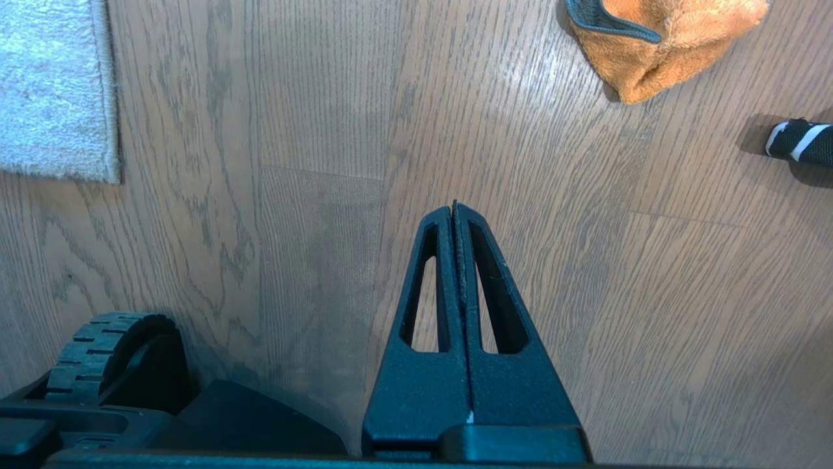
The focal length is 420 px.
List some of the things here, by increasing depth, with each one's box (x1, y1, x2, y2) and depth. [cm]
- orange cloth: [566, 0, 768, 104]; 33.1 cm
- black striped cylindrical object: [765, 119, 833, 167]; 34.0 cm
- light gray rug: [0, 0, 121, 184]; 40.6 cm

